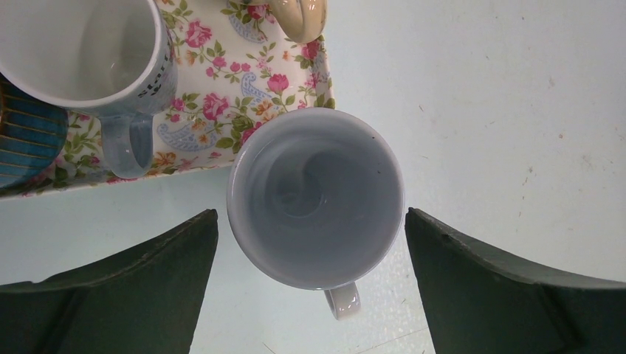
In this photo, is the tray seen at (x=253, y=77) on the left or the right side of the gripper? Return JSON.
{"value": "left"}
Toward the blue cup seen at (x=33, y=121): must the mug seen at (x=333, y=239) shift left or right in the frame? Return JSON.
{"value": "left"}
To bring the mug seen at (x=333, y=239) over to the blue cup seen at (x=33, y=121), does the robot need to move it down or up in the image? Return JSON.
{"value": "up"}
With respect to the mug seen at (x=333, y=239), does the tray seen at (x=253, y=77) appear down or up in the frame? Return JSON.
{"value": "up"}
